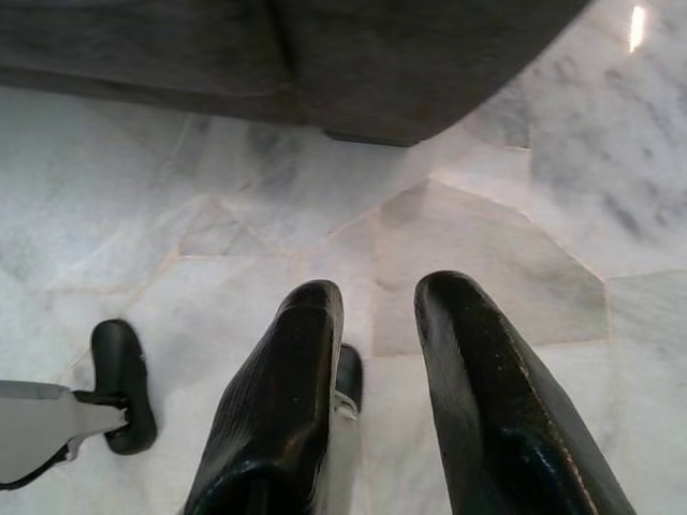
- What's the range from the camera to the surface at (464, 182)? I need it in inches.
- 25.5 in
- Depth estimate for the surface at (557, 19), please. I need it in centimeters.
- 28.0 cm
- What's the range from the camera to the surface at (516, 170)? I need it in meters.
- 0.647 m
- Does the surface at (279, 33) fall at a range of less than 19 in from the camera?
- Yes
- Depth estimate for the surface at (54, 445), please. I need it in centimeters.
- 45.0 cm
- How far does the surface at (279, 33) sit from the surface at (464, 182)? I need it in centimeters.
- 39.3 cm
